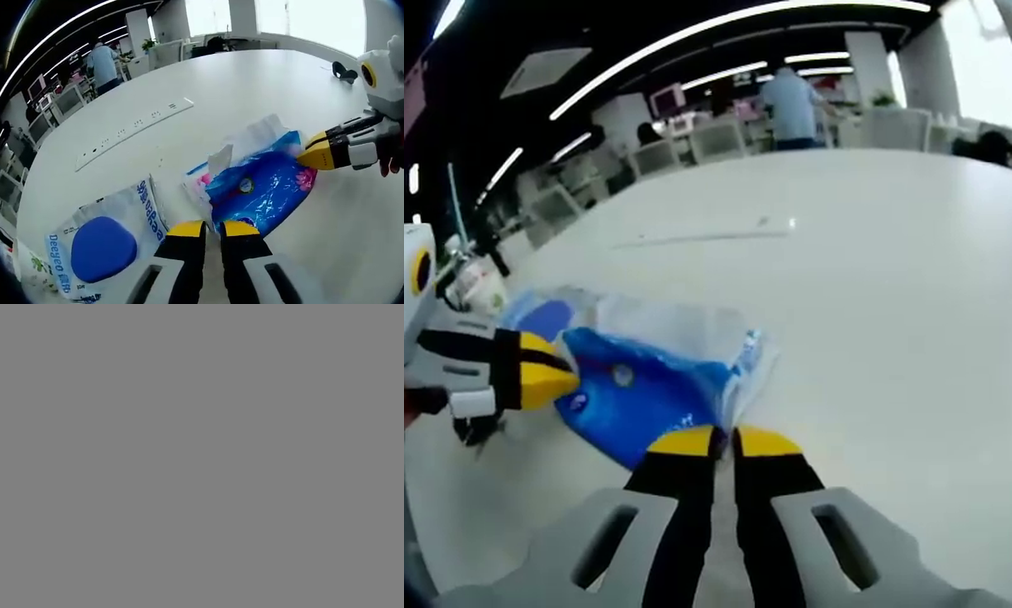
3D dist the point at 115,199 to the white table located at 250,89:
35.8 centimetres
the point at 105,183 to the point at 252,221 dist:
21.0 centimetres
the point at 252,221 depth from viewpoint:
12.0 centimetres
